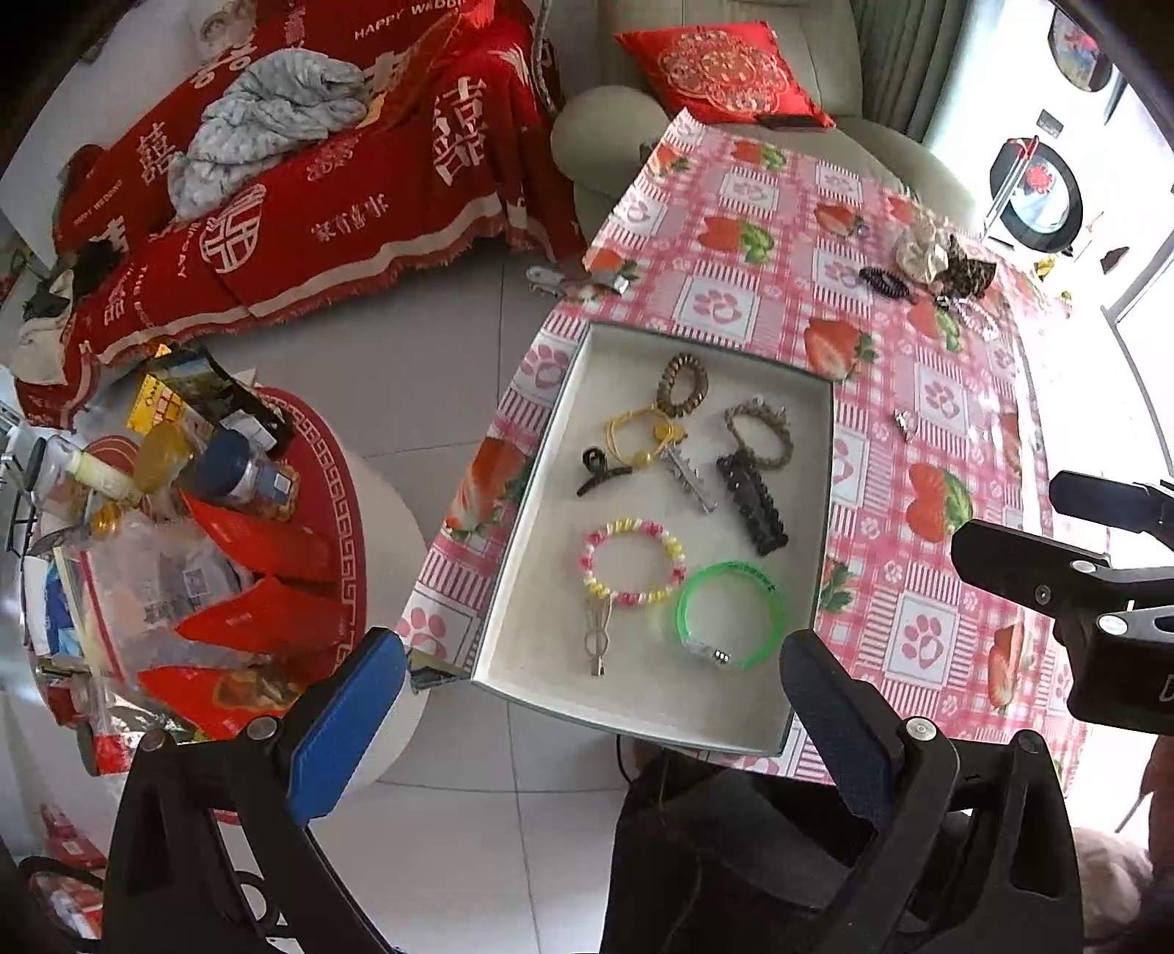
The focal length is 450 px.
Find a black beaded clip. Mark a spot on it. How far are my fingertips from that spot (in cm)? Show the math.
Where the fingertips would meet: at (591, 619), depth ~ 13.1 cm
Black beaded clip: at (743, 481), depth ~ 32.6 cm
Ahead = object depth - fingertip depth = 32.6 - 13.1 = 19.5 cm
Right of the fingertips ~ 11.4 cm
Down from the fingertips ~ -5.0 cm
Distance = sqrt(ahead**2 + right**2 + down**2) = sqrt(19.5**2 + 11.4**2 + (-5.0)**2) = 23.1 cm
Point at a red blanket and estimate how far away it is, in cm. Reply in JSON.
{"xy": [381, 200], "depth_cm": 81.0}
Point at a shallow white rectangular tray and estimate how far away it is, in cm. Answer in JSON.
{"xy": [662, 693], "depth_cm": 28.8}
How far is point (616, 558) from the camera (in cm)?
31.8
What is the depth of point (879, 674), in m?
0.28
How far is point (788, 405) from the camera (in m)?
0.35
